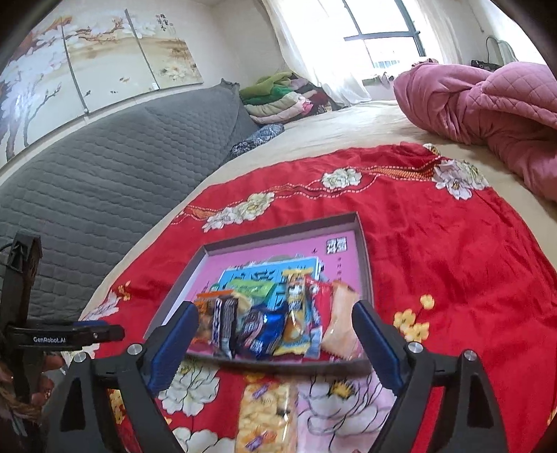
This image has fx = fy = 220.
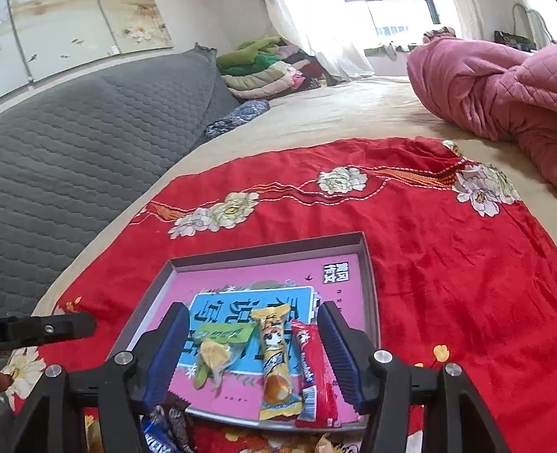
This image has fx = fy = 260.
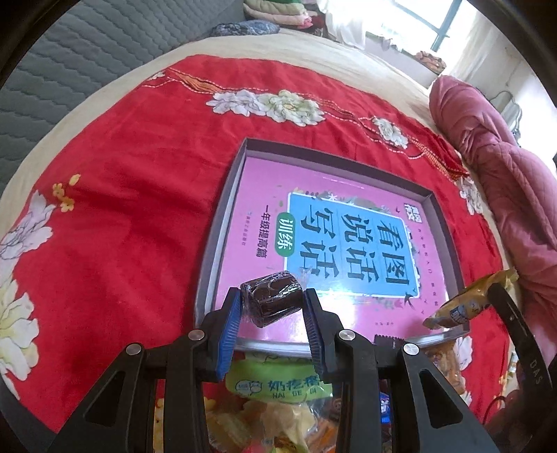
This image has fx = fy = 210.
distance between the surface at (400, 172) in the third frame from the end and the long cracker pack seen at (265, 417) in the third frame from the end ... 47.0 centimeters
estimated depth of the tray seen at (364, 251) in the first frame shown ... 25.0 centimeters
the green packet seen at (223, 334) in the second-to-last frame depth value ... 24.6 centimeters
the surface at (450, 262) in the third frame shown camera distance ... 22.1 centimeters
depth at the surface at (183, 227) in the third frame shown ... 19.2 centimeters
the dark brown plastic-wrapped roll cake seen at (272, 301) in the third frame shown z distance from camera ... 10.9 centimeters
